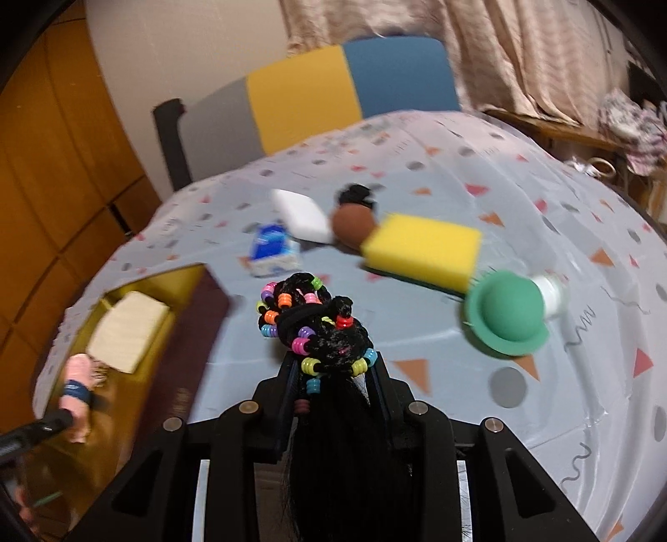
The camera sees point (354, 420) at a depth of 3 in.
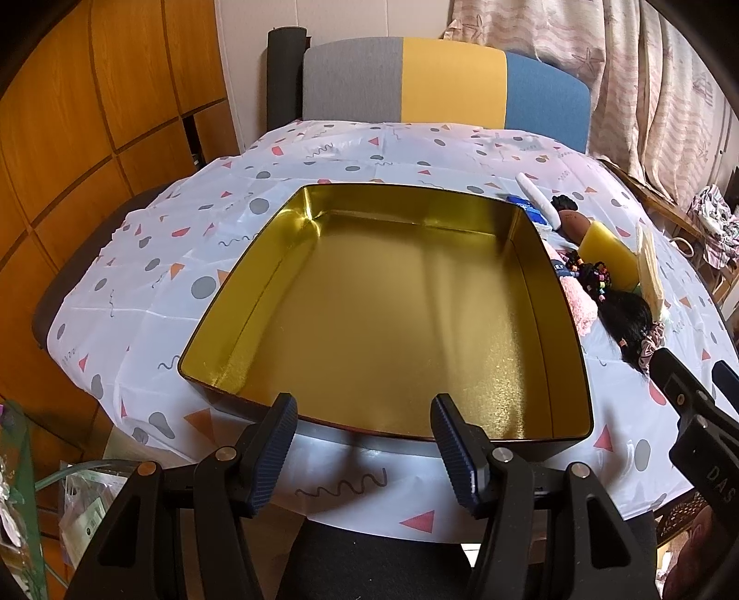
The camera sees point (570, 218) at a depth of 13 in.
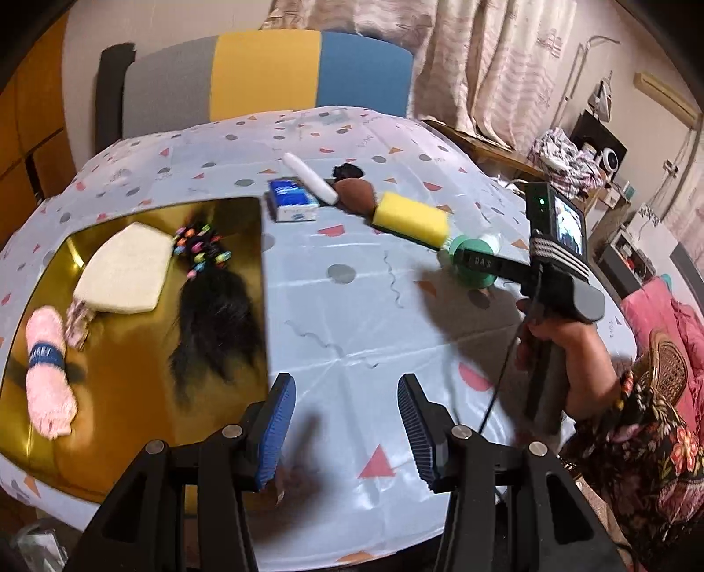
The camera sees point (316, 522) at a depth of 5 in.
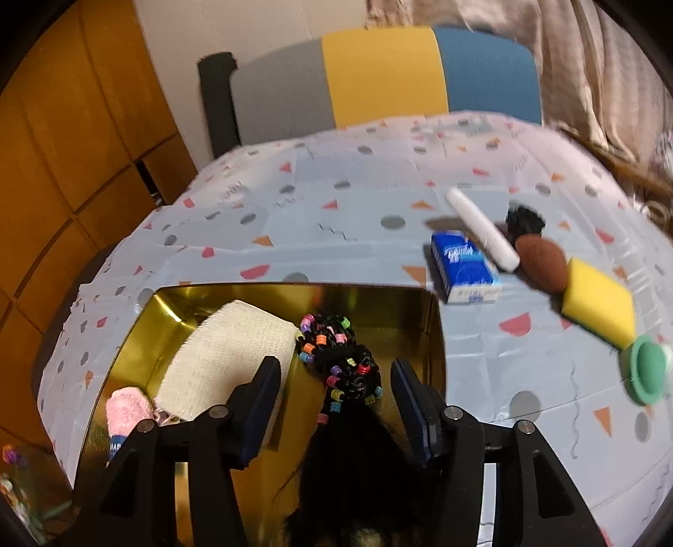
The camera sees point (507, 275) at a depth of 9 in.
